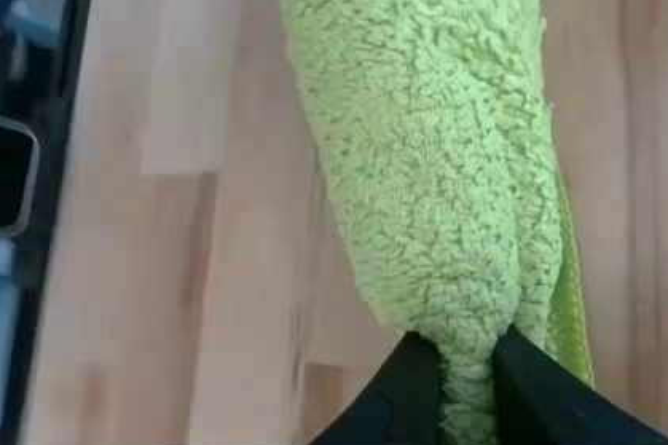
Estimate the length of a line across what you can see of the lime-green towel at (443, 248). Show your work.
Real size: about 4.4 cm
Edges: (352, 261), (573, 232)
Size in the image = sqrt((573 - 352)^2 + (261 - 232)^2) = 223 px
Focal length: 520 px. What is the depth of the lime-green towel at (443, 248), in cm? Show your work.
Distance = focal length * real size / size in the image = 520 * 4.4 / 223 = 10.3 cm
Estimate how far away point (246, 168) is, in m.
0.145
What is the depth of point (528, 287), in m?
0.098
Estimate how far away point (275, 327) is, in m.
0.135
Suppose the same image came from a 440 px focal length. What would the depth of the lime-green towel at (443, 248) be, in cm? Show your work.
Distance = focal length * real size / size in the image = 440 * 4.4 / 223 = 8.7 cm
